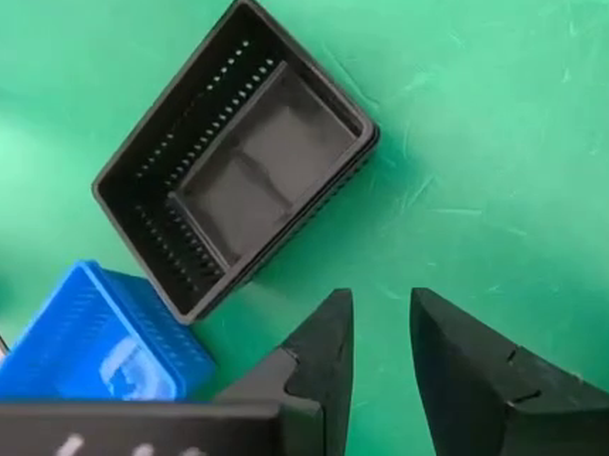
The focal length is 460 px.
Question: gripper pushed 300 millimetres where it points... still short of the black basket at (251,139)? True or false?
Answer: False

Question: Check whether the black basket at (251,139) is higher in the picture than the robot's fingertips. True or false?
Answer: True

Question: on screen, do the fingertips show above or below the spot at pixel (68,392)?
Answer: Above

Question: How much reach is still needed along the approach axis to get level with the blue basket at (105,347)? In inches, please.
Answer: Roughly 8.0 inches

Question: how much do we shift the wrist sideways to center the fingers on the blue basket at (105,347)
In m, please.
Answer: 0.191 metres left

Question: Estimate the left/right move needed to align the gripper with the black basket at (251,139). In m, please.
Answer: 0.069 metres left

